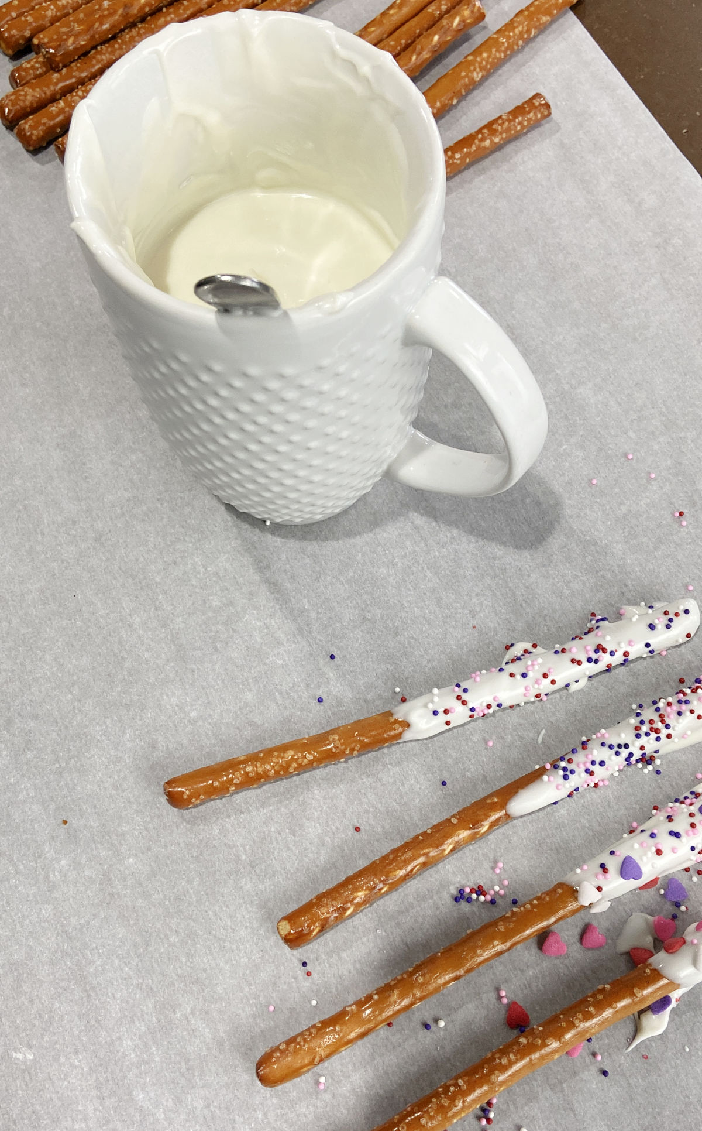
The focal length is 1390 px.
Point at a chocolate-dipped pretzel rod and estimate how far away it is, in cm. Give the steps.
Pixel: (458, 700)
Endpoints: (168, 799), (698, 614)
Size in pixels = √((698 - 168)² + (799 - 614)²) = 561 px
True size ≈ 18.0 cm
Distance from the camera = focal length × true size / size in pixels = 1390 × 18.0 / 561 = 44.6 cm
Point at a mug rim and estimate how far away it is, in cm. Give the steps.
Pixel: (312, 304)
Endpoints: (65, 168), (444, 185)
Size in pixels = √((444 - 65)² + (185 - 168)²) = 379 px
True size ≈ 9.3 cm
Distance from the camera = focal length × true size / size in pixels = 1390 × 9.3 / 379 = 34.1 cm
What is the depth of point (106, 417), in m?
0.486
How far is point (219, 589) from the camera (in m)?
0.466
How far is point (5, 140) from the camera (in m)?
0.523
